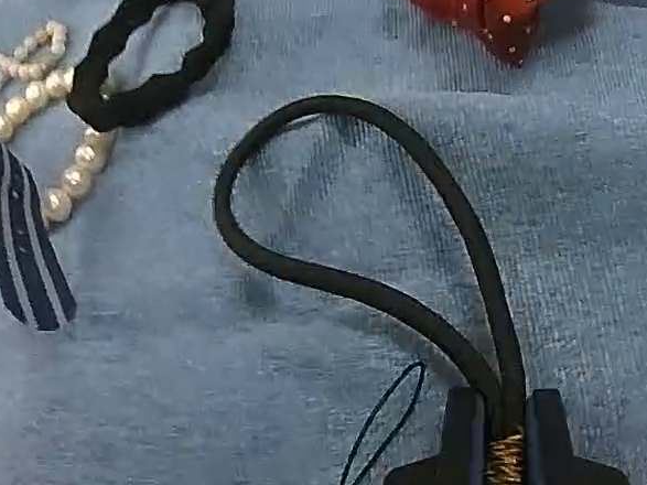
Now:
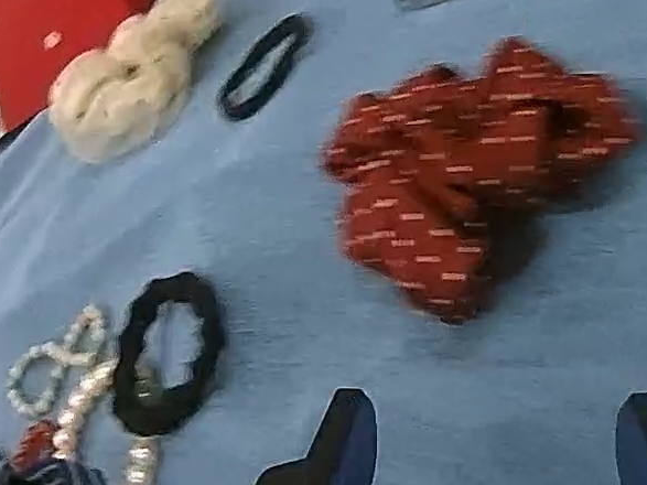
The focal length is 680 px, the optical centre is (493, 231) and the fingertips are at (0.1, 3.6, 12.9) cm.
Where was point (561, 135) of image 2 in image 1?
out of view
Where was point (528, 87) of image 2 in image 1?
out of view
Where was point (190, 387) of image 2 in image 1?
[175, 81]
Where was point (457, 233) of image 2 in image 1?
out of view
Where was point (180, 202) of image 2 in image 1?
out of view
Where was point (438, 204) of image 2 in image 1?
out of view
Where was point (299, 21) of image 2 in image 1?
out of view
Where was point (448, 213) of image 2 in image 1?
out of view
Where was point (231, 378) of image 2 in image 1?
[225, 83]
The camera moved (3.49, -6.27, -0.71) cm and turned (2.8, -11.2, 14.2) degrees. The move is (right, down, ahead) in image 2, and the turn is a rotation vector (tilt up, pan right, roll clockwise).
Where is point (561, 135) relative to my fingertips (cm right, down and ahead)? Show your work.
Same point in image 1: out of view, so can't triangulate
Depth ≈ 17.7 cm
Right of the camera = (x - centre x) · depth / focal length = (561 - 493) · 17.7 / 680 = 1.8 cm
Down from the camera = (y - centre y) · depth / focal length = (135 - 231) · 17.7 / 680 = -2.5 cm
From the fingertips = (right, down, depth) - fingertips = (1.8, -2.5, 17.7) - (0.1, 3.6, 12.9) = (1.7, -6.1, 4.8) cm
Would the fingertips close on that exact spot? no
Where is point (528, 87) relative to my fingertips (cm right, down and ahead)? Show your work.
Same point in image 1: out of view, so can't triangulate
Depth ≈ 17.8 cm
Right of the camera = (x - centre x) · depth / focal length = (528 - 493) · 17.8 / 680 = 0.9 cm
Down from the camera = (y - centre y) · depth / focal length = (87 - 231) · 17.8 / 680 = -3.8 cm
From the fingertips = (right, down, depth) - fingertips = (0.9, -3.8, 17.8) - (0.1, 3.6, 12.9) = (0.8, -7.4, 4.9) cm
Would the fingertips close on that exact spot? no
